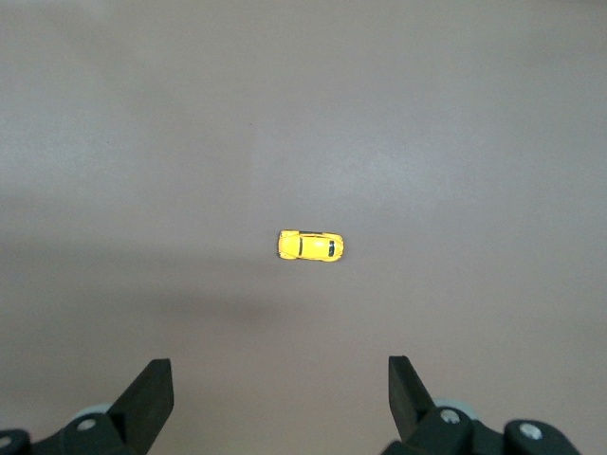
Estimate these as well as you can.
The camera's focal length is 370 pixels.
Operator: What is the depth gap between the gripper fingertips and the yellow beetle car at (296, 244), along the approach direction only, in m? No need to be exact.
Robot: Around 0.41m forward.
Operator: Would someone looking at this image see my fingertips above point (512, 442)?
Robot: Yes.
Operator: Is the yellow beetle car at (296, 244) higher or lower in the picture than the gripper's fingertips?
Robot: The yellow beetle car at (296, 244) is higher in the picture.
